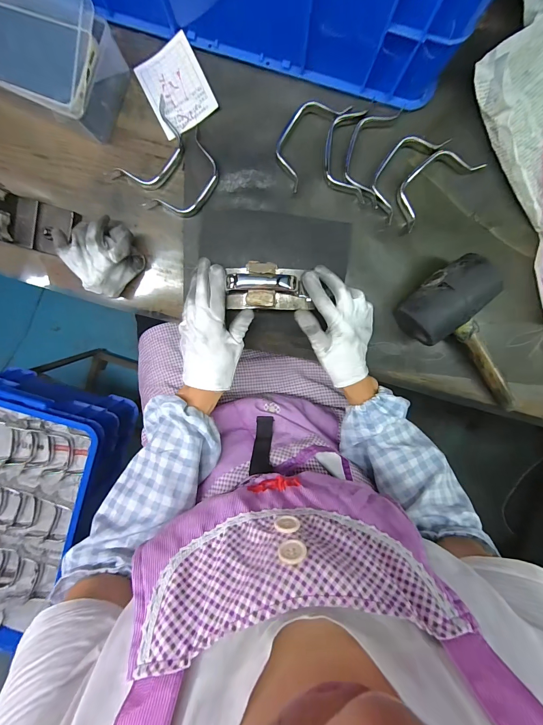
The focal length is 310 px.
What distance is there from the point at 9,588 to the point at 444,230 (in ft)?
3.490

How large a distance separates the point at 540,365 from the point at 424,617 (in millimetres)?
427

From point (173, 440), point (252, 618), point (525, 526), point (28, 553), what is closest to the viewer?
point (252, 618)

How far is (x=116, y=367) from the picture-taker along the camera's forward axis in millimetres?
1248

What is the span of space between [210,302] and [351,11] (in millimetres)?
365

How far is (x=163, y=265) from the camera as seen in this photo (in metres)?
0.448

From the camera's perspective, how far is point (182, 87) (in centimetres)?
41.2

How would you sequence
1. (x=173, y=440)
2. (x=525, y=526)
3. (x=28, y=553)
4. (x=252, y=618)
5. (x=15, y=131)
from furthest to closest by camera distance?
(x=525, y=526) → (x=28, y=553) → (x=15, y=131) → (x=173, y=440) → (x=252, y=618)

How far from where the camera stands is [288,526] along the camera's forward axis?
236 millimetres

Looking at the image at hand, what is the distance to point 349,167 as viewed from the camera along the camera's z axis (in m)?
0.413

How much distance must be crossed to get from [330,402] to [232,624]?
14.99 inches

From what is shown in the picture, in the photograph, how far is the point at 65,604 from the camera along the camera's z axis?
0.263 m

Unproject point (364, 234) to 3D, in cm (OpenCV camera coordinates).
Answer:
(13.0, -17.9, 43.7)

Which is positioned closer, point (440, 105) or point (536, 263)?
point (440, 105)

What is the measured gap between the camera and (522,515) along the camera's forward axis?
53.62 inches

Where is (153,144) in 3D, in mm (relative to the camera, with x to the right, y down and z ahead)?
(-161, -297, 428)

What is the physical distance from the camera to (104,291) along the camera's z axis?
1.335 ft

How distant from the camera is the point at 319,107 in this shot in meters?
0.400

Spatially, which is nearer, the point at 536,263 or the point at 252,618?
the point at 252,618

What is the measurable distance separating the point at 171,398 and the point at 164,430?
3.9cm

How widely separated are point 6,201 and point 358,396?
1.670ft

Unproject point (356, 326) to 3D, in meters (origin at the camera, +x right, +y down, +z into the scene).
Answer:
(0.110, -0.046, 0.404)

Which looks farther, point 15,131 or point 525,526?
point 525,526
